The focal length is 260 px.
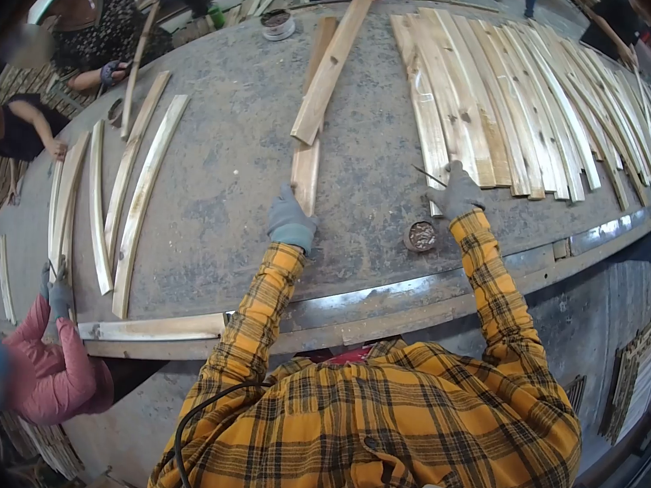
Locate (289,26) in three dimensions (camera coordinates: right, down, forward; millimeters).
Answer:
(-108, -582, 522)

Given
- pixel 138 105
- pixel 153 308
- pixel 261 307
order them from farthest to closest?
1. pixel 138 105
2. pixel 153 308
3. pixel 261 307

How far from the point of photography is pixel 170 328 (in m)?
0.487

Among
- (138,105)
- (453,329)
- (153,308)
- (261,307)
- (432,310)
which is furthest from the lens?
(453,329)

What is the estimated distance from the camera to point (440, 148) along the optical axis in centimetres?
47.5

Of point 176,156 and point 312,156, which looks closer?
point 312,156

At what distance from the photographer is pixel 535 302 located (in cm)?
116.7

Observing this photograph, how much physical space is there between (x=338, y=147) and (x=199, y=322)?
466mm

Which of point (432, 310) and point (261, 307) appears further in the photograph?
point (432, 310)

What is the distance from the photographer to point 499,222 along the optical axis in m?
0.478

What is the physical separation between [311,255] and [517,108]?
0.622m

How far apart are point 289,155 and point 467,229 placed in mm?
377

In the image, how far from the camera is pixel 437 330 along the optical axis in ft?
3.925

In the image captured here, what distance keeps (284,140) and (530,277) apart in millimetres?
633

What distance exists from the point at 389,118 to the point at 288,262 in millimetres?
380

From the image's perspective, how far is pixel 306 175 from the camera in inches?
19.72

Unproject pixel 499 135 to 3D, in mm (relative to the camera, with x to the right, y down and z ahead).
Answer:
(393, -250, 468)

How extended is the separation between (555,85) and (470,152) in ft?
1.559

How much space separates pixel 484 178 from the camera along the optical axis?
47.0 cm

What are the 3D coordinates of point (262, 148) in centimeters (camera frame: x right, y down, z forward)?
(-13.9, -20.7, 53.8)

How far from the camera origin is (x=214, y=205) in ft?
1.758

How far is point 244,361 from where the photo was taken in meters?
0.340

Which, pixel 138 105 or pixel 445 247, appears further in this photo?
pixel 138 105
